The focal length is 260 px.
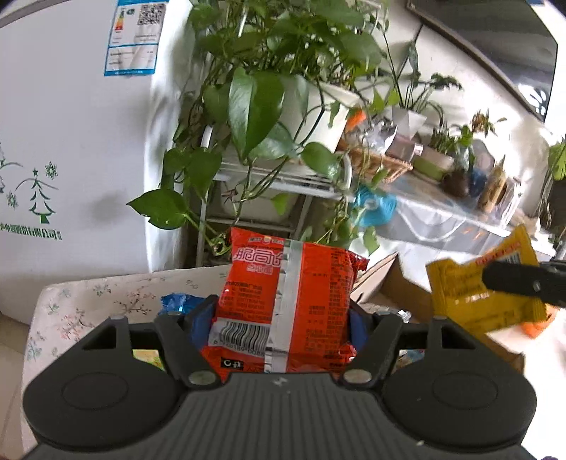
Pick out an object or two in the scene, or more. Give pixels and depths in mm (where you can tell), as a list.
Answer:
- white chest freezer [74, 149]: 239 mm
- wicker basket [383, 161]
- red snack packet [286, 301]: 123 mm
- floral cloth [88, 301]: 286 mm
- flowered counter [105, 293]: 309 mm

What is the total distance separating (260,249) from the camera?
144mm

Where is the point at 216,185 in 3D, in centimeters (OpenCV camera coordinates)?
(-16.1, -13.0, 64.7)

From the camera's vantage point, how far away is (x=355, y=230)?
0.53 meters

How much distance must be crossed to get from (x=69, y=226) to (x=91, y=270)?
3.22 inches

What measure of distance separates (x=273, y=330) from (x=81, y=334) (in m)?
0.28

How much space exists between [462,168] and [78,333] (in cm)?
103.2

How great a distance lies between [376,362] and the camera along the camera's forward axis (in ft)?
0.21

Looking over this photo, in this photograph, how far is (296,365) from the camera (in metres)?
0.11

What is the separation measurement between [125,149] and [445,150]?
85.5 centimetres

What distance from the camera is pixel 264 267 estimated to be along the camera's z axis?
0.446 feet

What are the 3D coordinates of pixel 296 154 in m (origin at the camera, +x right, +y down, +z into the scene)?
(0.021, -0.101, 0.310)

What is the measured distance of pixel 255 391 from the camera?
0.179ft

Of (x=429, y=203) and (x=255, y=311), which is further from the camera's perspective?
(x=429, y=203)

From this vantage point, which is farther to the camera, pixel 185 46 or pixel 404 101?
pixel 404 101

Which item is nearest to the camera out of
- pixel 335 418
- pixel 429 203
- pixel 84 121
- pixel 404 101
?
pixel 335 418

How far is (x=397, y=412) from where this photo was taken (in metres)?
0.04

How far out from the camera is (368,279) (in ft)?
1.09
